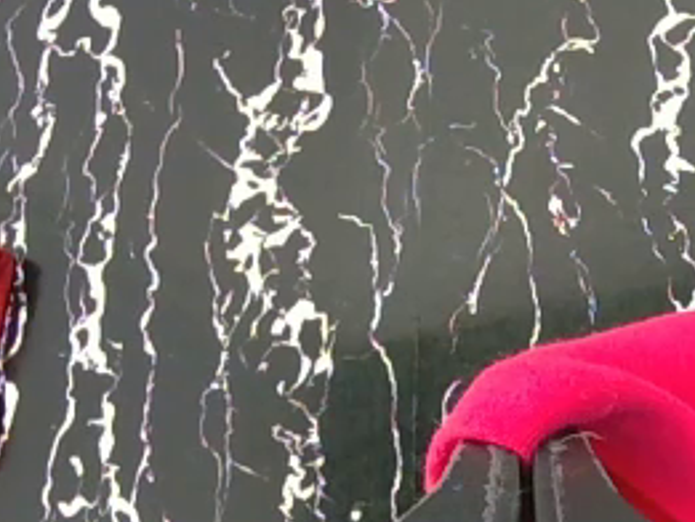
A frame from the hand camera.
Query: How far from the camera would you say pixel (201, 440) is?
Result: 51.8 centimeters.
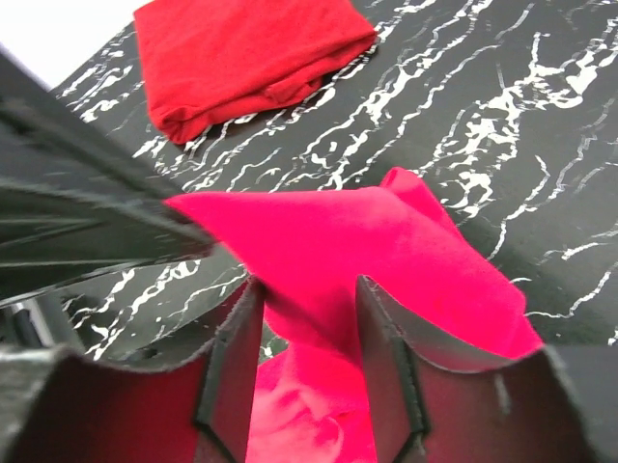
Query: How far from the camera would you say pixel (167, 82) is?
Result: 43.6 centimeters.
